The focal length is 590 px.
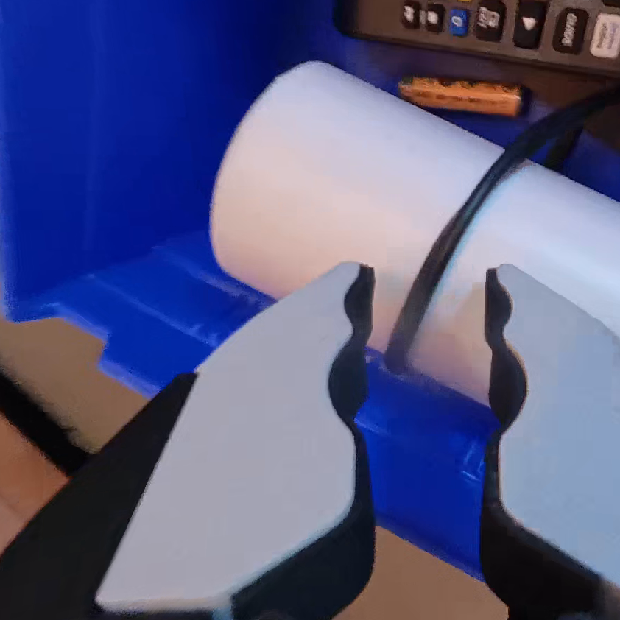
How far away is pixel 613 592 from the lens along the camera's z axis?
58 mm

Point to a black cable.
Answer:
[457,227]

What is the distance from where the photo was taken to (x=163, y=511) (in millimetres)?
77

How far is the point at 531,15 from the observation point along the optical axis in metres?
0.152

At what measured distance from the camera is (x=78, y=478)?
0.083 meters

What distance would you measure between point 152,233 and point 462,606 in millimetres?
237

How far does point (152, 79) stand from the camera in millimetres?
193

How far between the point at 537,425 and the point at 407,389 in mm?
112

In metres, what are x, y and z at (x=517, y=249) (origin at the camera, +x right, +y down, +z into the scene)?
(0.052, -0.015, 0.140)

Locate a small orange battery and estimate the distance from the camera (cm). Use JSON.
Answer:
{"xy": [462, 96], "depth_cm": 18.8}

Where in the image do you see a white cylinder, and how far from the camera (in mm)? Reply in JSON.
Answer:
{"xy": [603, 295], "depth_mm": 133}

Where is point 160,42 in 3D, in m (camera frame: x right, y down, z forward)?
(-0.041, -0.079, 0.188)

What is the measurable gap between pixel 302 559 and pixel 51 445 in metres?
0.373

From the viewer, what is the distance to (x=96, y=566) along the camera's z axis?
0.234 ft

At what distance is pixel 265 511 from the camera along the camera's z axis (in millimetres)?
74

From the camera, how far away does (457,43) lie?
16.6 cm
